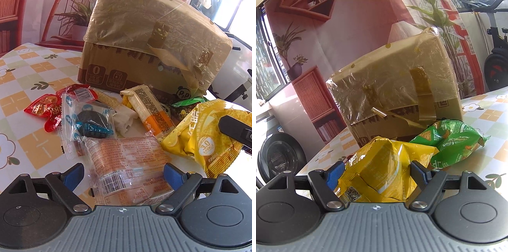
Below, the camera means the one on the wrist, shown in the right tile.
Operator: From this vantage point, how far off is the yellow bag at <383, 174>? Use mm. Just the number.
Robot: 116
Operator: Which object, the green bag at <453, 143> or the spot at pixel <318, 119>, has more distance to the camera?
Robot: spot at pixel <318, 119>
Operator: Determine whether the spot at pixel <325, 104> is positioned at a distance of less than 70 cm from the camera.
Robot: no
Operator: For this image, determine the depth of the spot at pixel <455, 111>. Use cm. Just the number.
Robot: 25.4
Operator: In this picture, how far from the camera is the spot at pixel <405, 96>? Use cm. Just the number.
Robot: 28.3
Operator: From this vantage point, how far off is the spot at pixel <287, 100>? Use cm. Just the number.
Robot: 115.1
